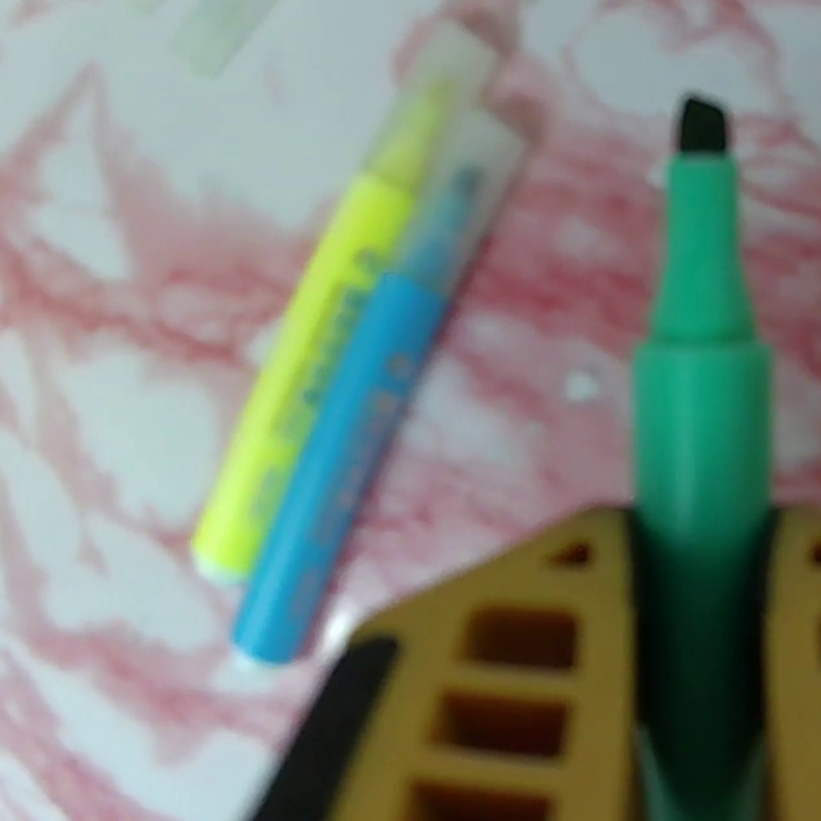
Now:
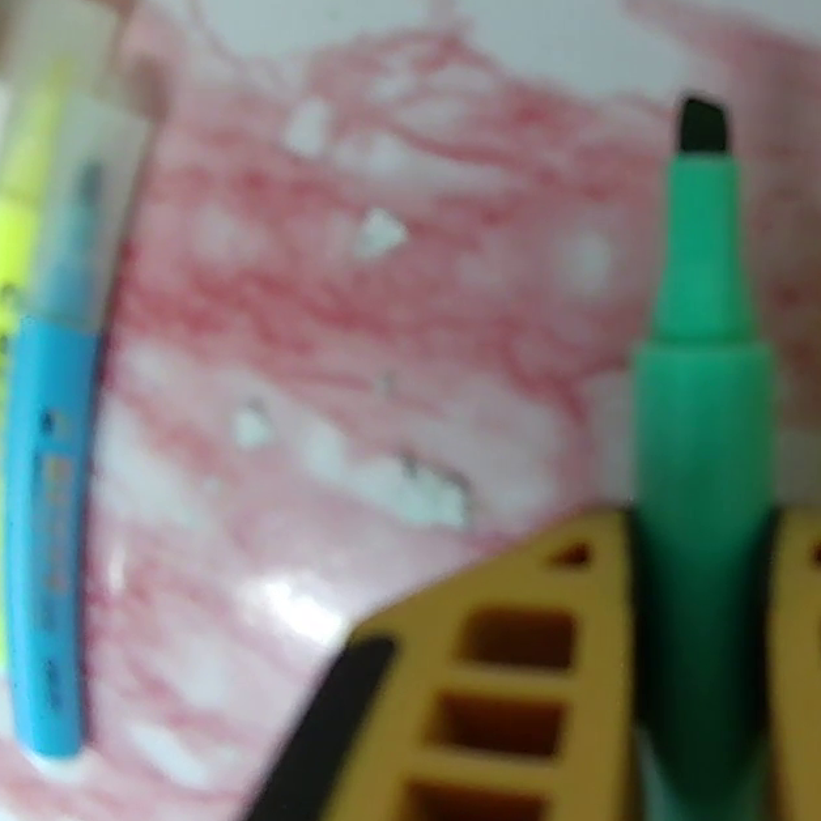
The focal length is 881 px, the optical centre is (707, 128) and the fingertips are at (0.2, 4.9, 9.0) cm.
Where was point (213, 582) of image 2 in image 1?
[510, 510]
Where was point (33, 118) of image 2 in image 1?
[412, 119]
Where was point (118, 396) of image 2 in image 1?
[451, 353]
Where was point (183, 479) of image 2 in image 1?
[504, 422]
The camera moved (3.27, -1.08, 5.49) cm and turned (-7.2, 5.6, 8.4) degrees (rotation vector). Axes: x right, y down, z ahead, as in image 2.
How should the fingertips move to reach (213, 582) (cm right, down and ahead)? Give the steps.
Match in image 1: (510, 510)
Lens distortion: too large to triangulate
Estimated depth ≈ 10.4 cm
Right of the camera ≈ -7.7 cm
Down from the camera ≈ 7.1 cm
From the fingertips = (right, down, depth) - fingertips = (-7.7, 7.1, 10.4) - (0.2, 4.9, 9.0) = (-7.9, 2.2, 1.4) cm
Would closing now pinch that exact spot? no
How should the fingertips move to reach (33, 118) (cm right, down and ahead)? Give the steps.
Match in image 1: (412, 119)
Lens distortion: too large to triangulate
Estimated depth ≈ 10.9 cm
Right of the camera ≈ -11.0 cm
Down from the camera ≈ -0.2 cm
From the fingertips = (right, down, depth) - fingertips = (-11.0, -0.2, 10.9) - (0.2, 4.9, 9.0) = (-11.2, -5.1, 1.9) cm
Would closing now pinch that exact spot? no
